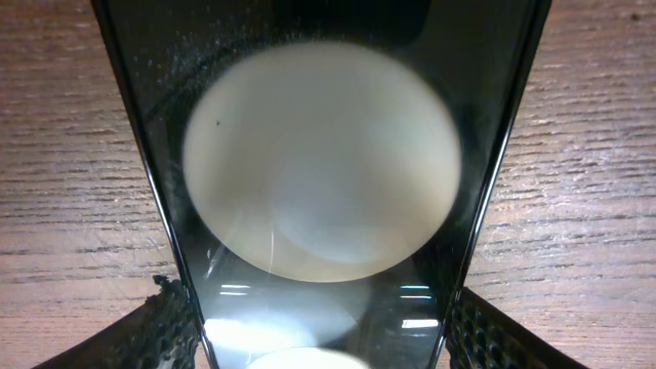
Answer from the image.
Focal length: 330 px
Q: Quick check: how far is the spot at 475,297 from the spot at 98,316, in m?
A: approx 0.120 m
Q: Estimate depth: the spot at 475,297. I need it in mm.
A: About 84 mm from the camera.
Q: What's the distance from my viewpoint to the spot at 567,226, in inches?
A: Roughly 3.3 in.
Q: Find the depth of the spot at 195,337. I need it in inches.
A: Estimated at 3.6 in.
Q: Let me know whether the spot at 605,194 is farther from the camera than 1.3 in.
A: yep
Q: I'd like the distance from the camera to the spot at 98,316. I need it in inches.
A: 4.4 in.
